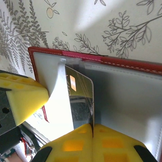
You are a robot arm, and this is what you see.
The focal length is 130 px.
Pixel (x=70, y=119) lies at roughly 151 mm from the camera.
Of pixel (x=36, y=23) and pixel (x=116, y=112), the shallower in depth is pixel (x=116, y=112).
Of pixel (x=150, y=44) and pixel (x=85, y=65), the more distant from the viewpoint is pixel (x=85, y=65).
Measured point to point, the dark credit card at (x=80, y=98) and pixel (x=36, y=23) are 85 mm apart.
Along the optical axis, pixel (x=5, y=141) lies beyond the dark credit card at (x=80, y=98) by 250 mm.
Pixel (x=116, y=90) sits 87 mm from the camera.
